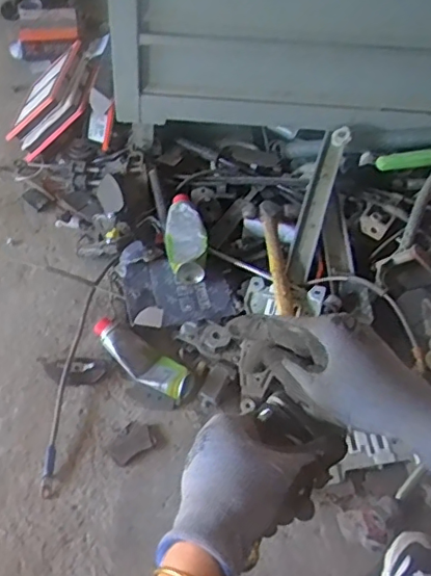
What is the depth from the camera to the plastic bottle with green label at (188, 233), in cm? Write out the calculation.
Edge pixels: (185, 194), (185, 283)
Physical span across the line of sight ≈ 17.3 cm
Apparent span = 283 - 194 = 89 px
Focal length ≈ 580 px
Depth = focal length · physical span / apparent span = 580 · 17.3 / 89 = 112.7 cm
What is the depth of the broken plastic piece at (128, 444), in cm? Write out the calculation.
Edge pixels: (108, 454), (150, 427)
Physical span across the line of sight ≈ 8.6 cm
Apparent span = √((150 - 108)² + (454 - 427)²) = 50 px
Depth = focal length · physical span / apparent span = 580 · 8.6 / 50 = 99.8 cm
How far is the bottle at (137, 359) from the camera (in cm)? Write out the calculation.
Edge pixels: (93, 327), (189, 392)
Physical span across the line of sight ≈ 21.0 cm
Apparent span = √((189 - 93)² + (392 - 327)²) = 116 px
Depth = focal length · physical span / apparent span = 580 · 21.0 / 116 = 105.0 cm
